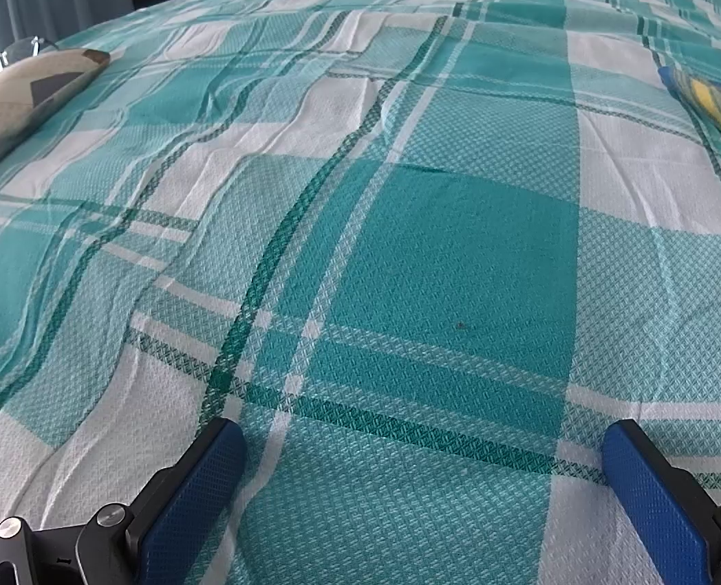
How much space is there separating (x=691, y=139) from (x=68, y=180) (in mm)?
324

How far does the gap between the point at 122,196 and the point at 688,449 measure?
214 millimetres

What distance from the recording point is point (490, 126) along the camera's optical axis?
0.546ft

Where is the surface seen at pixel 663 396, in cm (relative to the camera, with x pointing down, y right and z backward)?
(2.6, 7.3, -8.2)

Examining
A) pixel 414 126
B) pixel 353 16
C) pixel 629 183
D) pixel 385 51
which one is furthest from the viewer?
pixel 353 16

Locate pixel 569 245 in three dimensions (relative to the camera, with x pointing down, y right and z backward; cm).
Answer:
(-1.5, 6.4, -11.9)

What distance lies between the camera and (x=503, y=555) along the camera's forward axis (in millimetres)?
66

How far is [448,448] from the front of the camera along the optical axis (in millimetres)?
83

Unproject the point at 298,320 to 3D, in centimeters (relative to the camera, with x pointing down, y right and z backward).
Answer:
(0.7, -1.6, -10.9)

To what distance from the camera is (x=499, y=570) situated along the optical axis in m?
0.064

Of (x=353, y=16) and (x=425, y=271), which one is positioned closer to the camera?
(x=425, y=271)

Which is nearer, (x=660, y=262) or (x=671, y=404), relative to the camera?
(x=671, y=404)

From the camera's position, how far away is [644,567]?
57 mm

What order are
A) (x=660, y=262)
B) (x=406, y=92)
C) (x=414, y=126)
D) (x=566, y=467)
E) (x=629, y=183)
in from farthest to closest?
(x=406, y=92) > (x=414, y=126) > (x=629, y=183) > (x=660, y=262) > (x=566, y=467)

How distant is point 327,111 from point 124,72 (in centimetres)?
25.3

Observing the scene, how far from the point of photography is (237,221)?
5.45 inches

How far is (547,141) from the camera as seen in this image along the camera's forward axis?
157mm

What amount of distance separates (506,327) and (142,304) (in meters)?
0.105

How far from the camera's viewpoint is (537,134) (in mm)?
161

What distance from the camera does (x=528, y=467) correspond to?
3.03 inches

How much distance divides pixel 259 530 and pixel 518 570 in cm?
5.3

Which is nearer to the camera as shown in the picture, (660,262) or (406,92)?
(660,262)
